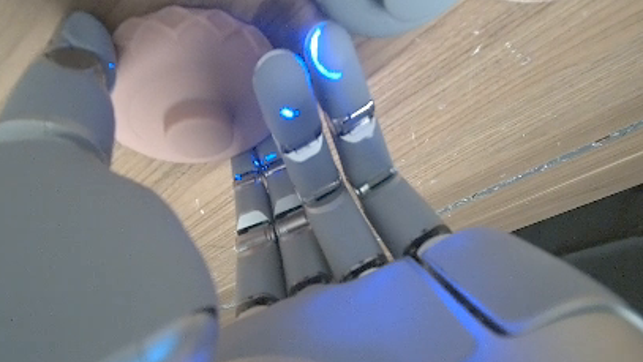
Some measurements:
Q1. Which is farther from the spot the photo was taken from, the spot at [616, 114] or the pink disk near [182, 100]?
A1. The spot at [616, 114].

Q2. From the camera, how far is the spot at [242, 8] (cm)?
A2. About 12.5 centimetres.

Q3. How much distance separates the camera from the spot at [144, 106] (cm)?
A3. About 12.1 centimetres.

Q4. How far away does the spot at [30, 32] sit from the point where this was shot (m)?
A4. About 0.113 metres.

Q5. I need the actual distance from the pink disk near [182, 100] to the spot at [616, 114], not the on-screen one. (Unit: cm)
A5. About 31.9 centimetres.

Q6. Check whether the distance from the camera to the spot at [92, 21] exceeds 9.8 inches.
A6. No.

